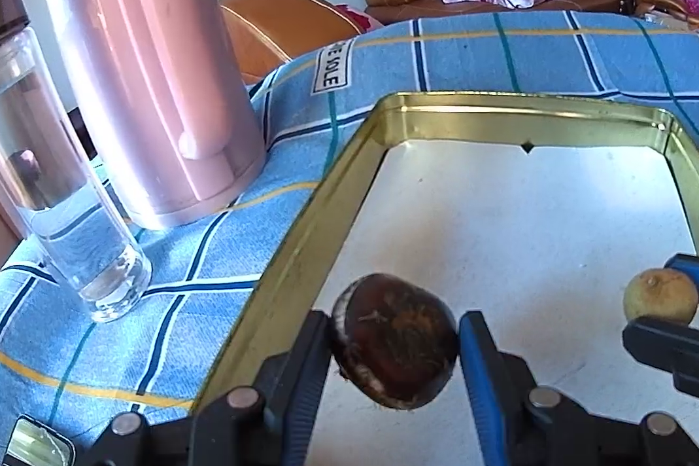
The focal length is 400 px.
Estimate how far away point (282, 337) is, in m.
0.16
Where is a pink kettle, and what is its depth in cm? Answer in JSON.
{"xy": [151, 68], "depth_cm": 19.6}
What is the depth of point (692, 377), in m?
0.08
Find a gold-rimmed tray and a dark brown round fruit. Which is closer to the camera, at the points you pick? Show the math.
Gold-rimmed tray: at (301, 232), depth ≈ 17.2 cm
Dark brown round fruit: at (394, 340), depth ≈ 10.7 cm
Depths: 10.7 < 17.2
Closer: dark brown round fruit
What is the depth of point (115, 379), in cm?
16.6
